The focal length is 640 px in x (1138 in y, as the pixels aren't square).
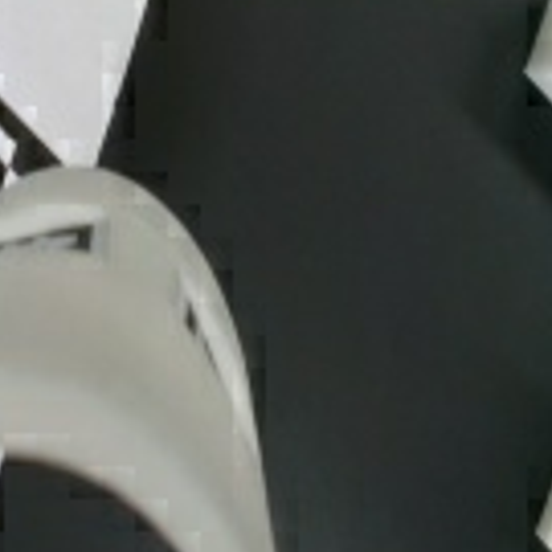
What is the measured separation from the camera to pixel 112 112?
0.256m

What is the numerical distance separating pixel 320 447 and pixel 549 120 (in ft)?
0.394

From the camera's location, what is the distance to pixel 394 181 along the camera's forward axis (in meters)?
0.269

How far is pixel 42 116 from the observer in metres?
0.253

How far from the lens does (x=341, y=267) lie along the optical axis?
26.9 centimetres

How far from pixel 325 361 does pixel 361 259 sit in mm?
28

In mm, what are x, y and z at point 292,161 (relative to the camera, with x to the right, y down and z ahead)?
(7, -26, 264)

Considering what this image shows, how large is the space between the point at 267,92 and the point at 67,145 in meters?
0.081

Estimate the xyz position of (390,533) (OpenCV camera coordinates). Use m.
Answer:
(0.049, 0.062, 0.278)

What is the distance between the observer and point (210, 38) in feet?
0.847

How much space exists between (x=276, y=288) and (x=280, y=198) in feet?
0.068

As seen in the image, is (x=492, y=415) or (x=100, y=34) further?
(x=492, y=415)

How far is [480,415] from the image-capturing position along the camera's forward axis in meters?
0.278

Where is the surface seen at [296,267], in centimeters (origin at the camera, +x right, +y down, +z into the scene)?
(0.8, -0.2, 26.7)

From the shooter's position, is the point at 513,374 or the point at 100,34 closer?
the point at 100,34

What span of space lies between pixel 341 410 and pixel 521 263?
0.269 feet

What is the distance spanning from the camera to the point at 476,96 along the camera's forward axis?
0.887 feet

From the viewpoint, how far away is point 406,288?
0.272 metres

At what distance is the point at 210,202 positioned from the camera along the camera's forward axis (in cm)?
26.2

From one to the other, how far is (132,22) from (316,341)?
10.4cm
